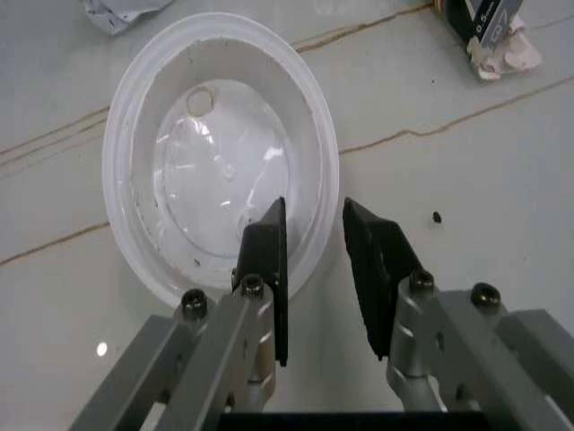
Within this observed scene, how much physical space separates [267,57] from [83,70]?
17.2cm

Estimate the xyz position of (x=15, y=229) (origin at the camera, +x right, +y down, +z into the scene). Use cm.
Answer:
(-15.2, 0.7, 16.1)

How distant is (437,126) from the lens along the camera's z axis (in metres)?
0.163

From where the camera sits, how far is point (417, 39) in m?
0.205

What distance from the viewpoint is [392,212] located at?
0.460 ft

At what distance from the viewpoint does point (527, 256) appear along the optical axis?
0.123 metres

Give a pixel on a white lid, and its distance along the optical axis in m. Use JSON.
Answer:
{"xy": [215, 194], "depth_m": 0.162}

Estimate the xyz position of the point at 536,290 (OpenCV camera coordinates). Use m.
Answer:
(0.102, 0.024, 0.116)

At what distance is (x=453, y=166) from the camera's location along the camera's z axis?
0.149m

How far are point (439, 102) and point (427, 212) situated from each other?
64 mm

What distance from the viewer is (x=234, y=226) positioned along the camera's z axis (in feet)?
0.515

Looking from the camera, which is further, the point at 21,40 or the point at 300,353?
the point at 21,40

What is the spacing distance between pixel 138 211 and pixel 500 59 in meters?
0.221

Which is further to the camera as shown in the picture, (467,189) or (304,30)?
(304,30)

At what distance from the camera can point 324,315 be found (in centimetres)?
12.2

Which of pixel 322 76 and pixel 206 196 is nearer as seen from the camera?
pixel 206 196

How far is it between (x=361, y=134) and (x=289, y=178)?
4.6 centimetres

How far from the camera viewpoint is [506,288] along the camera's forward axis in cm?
11.8
